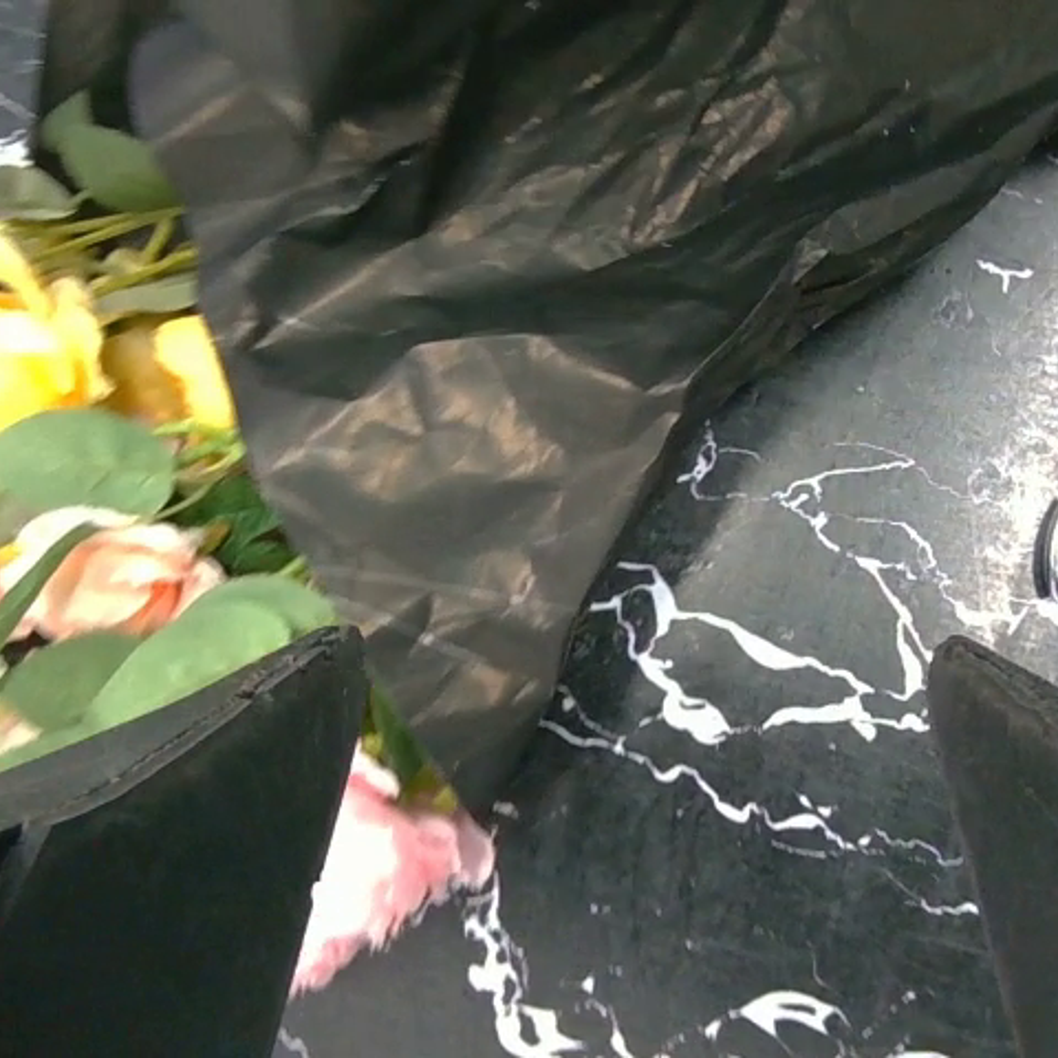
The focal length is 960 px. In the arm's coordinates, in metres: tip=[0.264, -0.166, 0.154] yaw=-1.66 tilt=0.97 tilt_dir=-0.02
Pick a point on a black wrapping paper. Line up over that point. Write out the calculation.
Black wrapping paper: pixel (547, 203)
Where the gripper would land: (696, 637)
Offset right in the picture ~ -0.036 m
Offset up in the picture ~ 0.115 m
Picture right, in the arm's axes = (cos(yaw), sin(yaw)) = (cos(-1.66), sin(-1.66)) = (-0.089, -0.996)
Picture up, in the arm's axes = (-sin(yaw), cos(yaw)) = (0.996, -0.089)
Move = offset right * picture right + offset up * picture up = -0.036 * (-0.089, -0.996) + 0.115 * (0.996, -0.089) = (0.118, 0.026) m
Target = tip + move = (0.264, -0.166) + (0.118, 0.026) = (0.382, -0.140) m
Distance to move = sqrt(0.118**2 + 0.026**2) = 0.121 m
Lined up before the move (within 0.02 m)? 0.121 >= 0.02, so no
